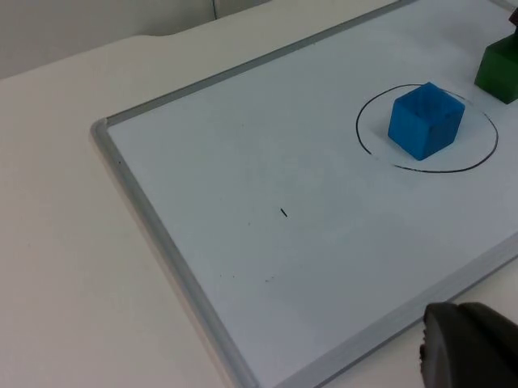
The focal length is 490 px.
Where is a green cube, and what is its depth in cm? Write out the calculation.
Location: (497, 77)
Endpoints: (496, 42), (496, 97)
Size in pixels = 97 - 42 = 55 px
Actual size ~ 6.1 cm
Depth = focal length * actual size / size in pixels = 490 * 6.1 / 55 = 54.3 cm
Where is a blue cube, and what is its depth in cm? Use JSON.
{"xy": [426, 115], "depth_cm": 48.7}
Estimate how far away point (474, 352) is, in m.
0.09
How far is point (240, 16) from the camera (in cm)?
73.8
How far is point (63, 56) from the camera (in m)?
0.70
